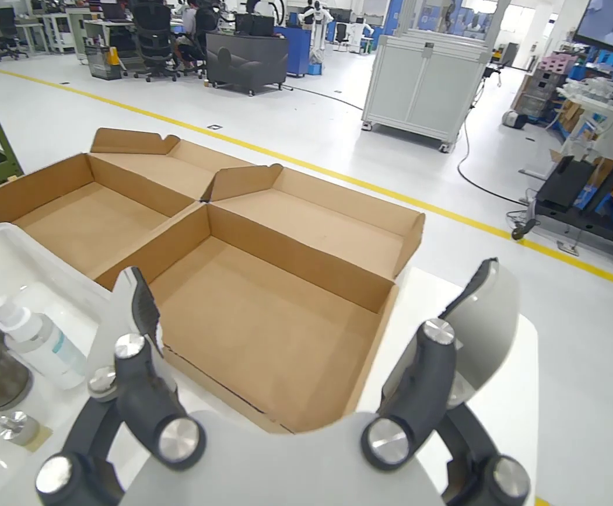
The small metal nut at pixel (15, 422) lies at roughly 22.5 cm from the camera.
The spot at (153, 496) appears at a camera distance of 4.8 cm.
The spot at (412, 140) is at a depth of 257.6 cm.
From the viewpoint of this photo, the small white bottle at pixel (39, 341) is 23.6 cm away.
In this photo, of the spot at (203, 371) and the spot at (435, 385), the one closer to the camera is the spot at (435, 385).
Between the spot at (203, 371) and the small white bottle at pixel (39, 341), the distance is 16.1 cm.
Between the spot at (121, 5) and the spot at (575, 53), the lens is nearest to the spot at (575, 53).
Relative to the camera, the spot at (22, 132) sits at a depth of 199.5 cm.
